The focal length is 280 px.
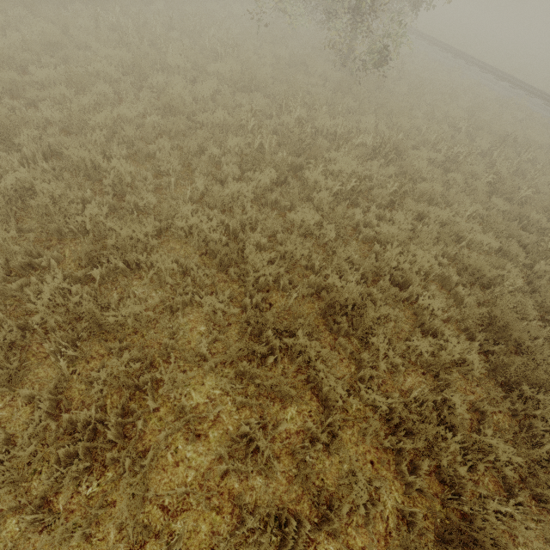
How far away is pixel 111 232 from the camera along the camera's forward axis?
4070mm

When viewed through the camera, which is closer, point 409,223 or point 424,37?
point 409,223

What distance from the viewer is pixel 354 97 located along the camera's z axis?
1009 cm

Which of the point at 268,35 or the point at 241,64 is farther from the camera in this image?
the point at 268,35

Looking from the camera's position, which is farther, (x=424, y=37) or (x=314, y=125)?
(x=424, y=37)

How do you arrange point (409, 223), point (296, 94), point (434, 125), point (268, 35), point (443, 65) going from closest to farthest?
point (409, 223)
point (296, 94)
point (434, 125)
point (268, 35)
point (443, 65)

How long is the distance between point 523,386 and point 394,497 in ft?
8.60

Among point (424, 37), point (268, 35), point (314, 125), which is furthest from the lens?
point (424, 37)

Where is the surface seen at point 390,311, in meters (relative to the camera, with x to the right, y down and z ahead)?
(1.87, 0.59, 4.44)

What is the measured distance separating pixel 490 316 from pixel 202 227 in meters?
5.35

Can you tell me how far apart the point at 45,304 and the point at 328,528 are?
391 centimetres

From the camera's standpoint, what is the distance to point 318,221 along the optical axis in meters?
5.59

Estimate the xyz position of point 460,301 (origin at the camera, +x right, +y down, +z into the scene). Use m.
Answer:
(3.58, 0.51, 5.31)

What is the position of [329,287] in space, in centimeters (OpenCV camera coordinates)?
(90, 20, 452)

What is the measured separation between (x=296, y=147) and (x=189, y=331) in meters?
5.60

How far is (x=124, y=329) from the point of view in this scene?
3.74 meters

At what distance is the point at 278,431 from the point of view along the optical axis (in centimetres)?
309

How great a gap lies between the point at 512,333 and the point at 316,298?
322cm

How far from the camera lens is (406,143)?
8812 millimetres

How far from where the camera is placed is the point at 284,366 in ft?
12.8

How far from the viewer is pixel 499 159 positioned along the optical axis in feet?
29.0

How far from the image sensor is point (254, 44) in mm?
10953
